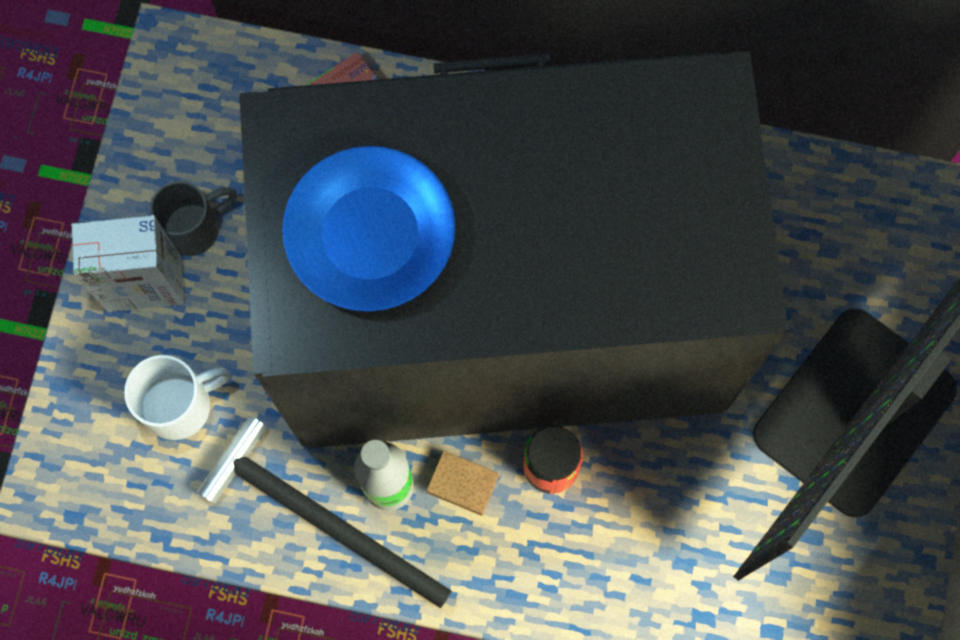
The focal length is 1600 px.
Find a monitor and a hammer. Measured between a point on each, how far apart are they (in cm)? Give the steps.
Monitor: pixel (835, 403), depth ≈ 194.1 cm
Hammer: pixel (312, 512), depth ≈ 189.7 cm
Difference in the image plane ≈ 64.2 cm
Depth difference = 194.1 - 189.7 = 4.4 cm
Distance = sqrt(difference in the image plane^2 + depth difference^2) = sqrt(64.2^2 + 4.4^2) = 64.4 cm
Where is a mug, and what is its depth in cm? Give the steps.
Pixel: (171, 396)
Opposite edges: (125, 387), (209, 406)
Apparent size = sqrt((209 - 125)^2 + (406 - 387)^2) = 86 px
Real size ≈ 10.1 cm
Distance = focal length * real size / apparent size = 1600 * 10.1 / 86 = 187.9 cm
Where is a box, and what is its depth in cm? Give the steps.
Pixel: (462, 483)
Opposite edges: (434, 471), (490, 494)
Apparent size = sqrt((490 - 434)^2 + (494 - 471)^2) = 61 px
Real size ≈ 7.3 cm
Distance = focal length * real size / apparent size = 1600 * 7.3 / 61 = 191.5 cm
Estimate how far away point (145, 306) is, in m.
1.98
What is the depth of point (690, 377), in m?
1.73
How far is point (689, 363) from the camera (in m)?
1.66
